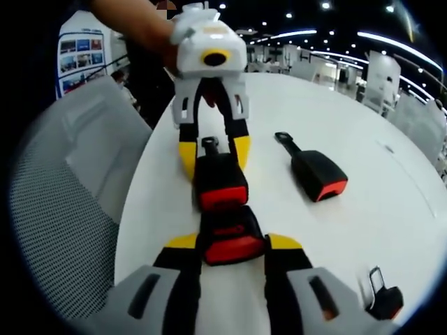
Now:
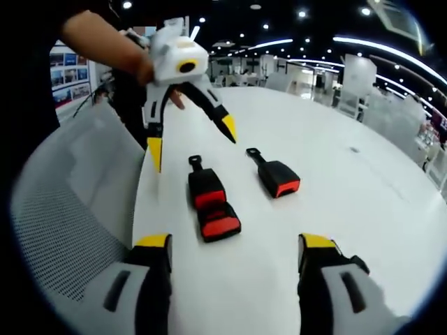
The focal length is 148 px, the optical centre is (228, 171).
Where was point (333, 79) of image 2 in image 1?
[357, 75]
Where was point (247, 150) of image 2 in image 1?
[276, 134]
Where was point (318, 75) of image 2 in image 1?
[342, 70]
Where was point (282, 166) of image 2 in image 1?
[325, 159]
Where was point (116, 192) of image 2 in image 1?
[108, 179]
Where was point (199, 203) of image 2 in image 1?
[208, 202]
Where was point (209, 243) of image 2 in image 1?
[217, 266]
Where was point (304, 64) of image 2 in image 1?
[327, 57]
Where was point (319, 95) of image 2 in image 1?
[342, 89]
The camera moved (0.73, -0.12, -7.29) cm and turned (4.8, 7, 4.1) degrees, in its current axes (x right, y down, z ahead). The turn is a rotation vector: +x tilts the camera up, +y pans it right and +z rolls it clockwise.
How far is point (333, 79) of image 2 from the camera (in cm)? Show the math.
Match in image 1: (357, 75)
Lens distortion: too large to triangulate
Depth by eye ≈ 356.5 cm
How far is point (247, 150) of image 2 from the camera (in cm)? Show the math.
Match in image 1: (276, 134)
Lens distortion: small
With the camera's turn undone = (276, 134) rotated by (-4.8, -7, -4.1) degrees = (254, 145)
Shift in x = 254 − 247 = 7 px, too small to triangulate
Depth by eye ≈ 33.8 cm
